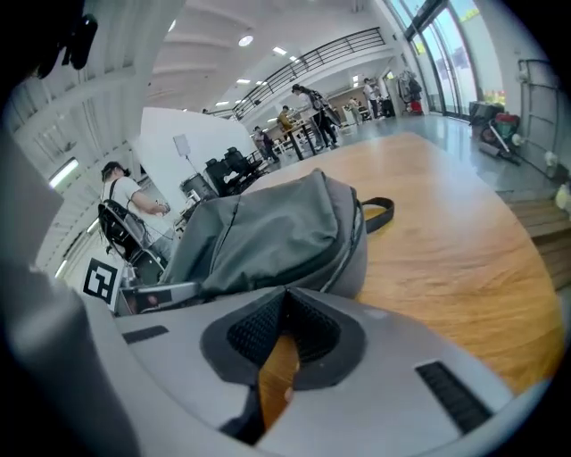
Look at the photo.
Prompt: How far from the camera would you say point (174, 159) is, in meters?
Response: 2.478 m

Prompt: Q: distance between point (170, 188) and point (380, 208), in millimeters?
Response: 3657 mm

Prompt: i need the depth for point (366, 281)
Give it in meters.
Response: 0.149 m

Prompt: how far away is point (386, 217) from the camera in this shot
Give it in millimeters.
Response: 190 mm

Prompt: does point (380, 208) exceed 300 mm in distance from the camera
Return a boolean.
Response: false

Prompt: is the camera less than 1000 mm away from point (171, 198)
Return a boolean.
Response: false

